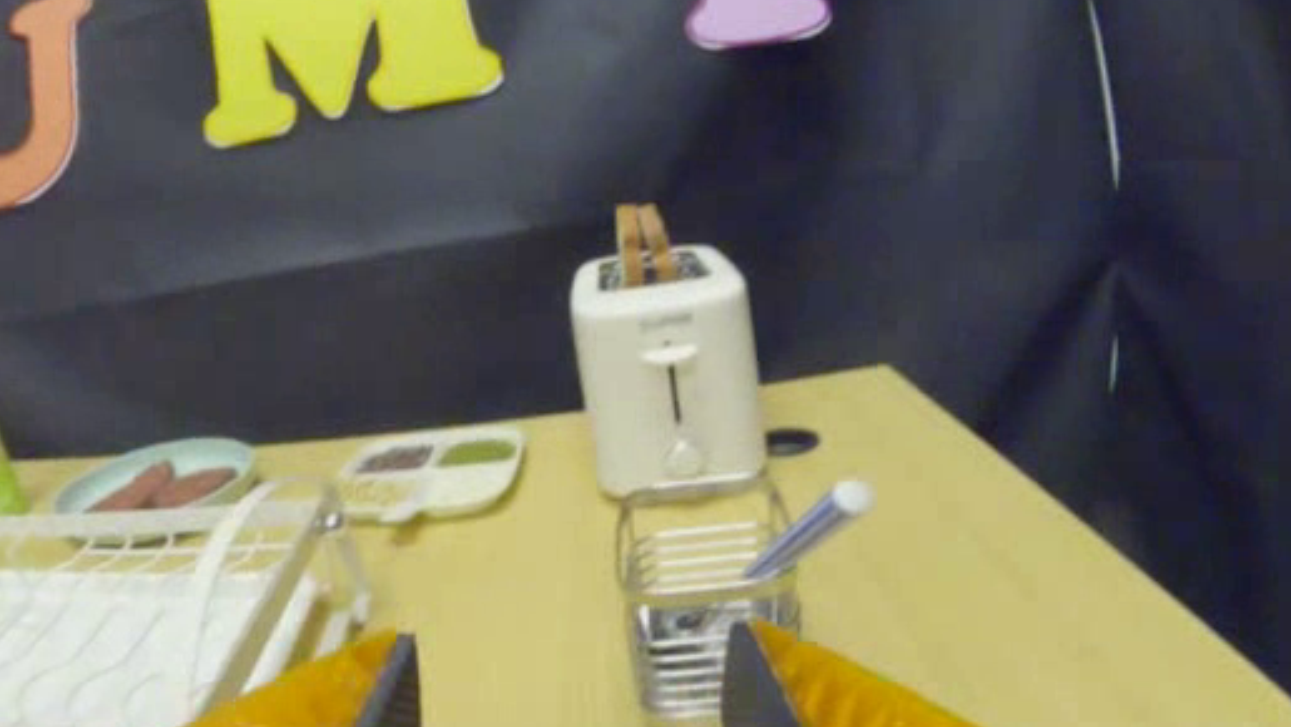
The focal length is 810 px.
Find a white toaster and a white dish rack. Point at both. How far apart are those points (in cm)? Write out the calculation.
White toaster: pixel (663, 334), depth ≈ 51.6 cm
White dish rack: pixel (6, 643), depth ≈ 37.6 cm
Gap across the image ≈ 47.5 cm
Depth gap = 51.6 − 37.6 = 14.0 cm
Straight-line distance = √(gap across the image² + depth gap²) = √(47.5² + 14.0²) = 49.5 cm
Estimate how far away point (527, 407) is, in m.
0.876
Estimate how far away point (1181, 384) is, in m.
0.722
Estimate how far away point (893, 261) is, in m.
0.851
